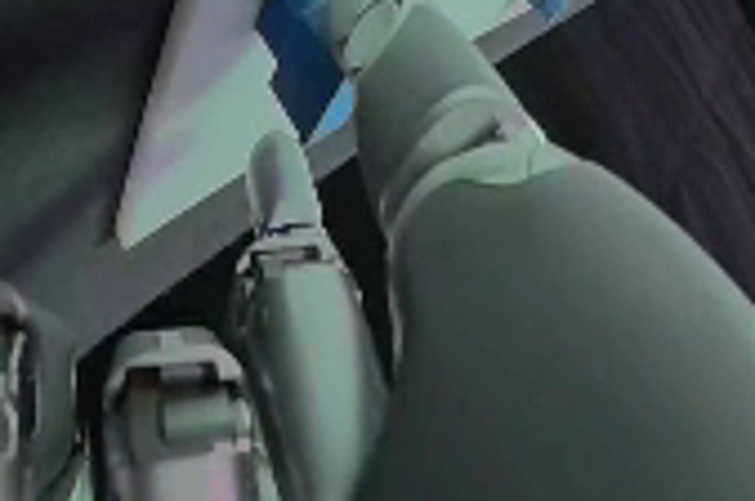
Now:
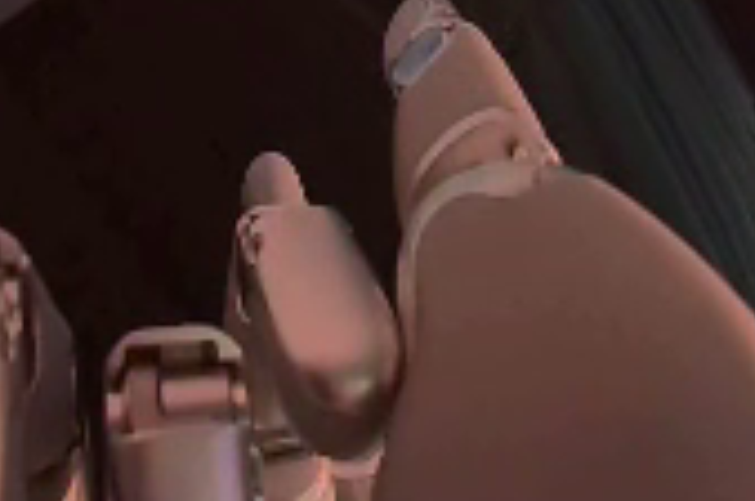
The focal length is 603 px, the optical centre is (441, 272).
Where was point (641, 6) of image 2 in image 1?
out of view
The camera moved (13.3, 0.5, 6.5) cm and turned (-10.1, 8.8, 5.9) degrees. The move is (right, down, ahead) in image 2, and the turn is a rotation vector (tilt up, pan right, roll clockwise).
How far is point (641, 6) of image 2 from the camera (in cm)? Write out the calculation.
Match in image 1: out of view, so can't triangulate
Estimated depth ≈ 199.7 cm
